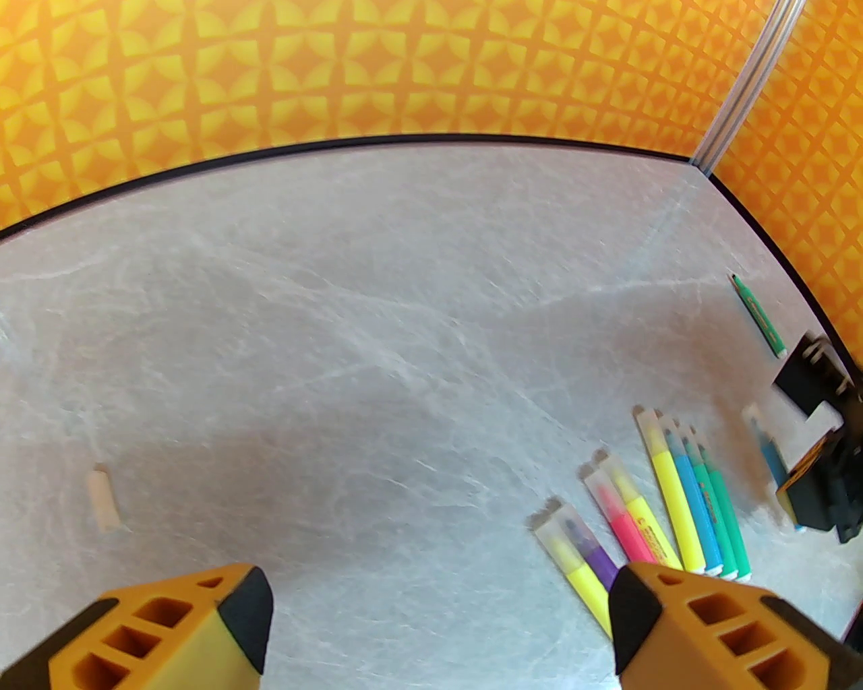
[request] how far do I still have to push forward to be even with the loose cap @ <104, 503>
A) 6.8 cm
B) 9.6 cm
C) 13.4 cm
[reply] B
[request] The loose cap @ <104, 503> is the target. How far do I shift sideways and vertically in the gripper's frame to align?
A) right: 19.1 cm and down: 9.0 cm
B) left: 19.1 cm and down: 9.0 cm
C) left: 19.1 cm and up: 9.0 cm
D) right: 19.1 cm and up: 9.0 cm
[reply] B
